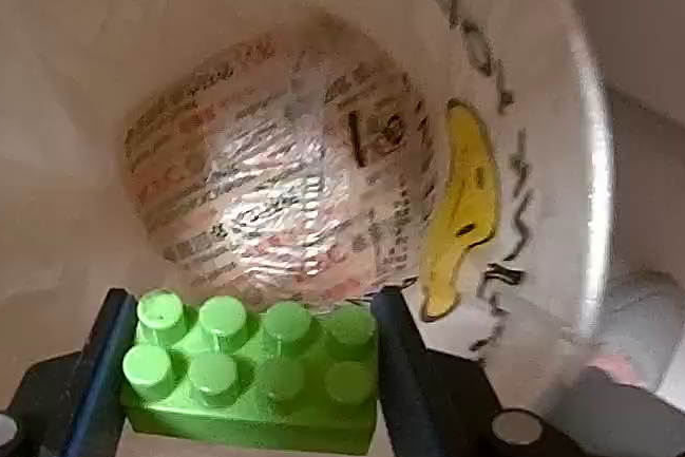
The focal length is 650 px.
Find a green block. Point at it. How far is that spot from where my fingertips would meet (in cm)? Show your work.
Where the fingertips would meet: pixel (257, 330), depth ≈ 12.9 cm
Green block: pixel (279, 381), depth ≈ 9.6 cm
Forward = object depth - fingertip depth = 9.6 - 12.9 = -3.3 cm
Right of the fingertips ≈ 0.3 cm
Down from the fingertips ≈ -0.1 cm
Distance = √(forward² + right² + down²) = √((-3.3)² + 0.3² + (-0.1)²) = 3.3 cm
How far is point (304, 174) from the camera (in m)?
0.45
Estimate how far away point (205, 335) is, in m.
0.10
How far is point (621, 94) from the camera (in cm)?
39.9
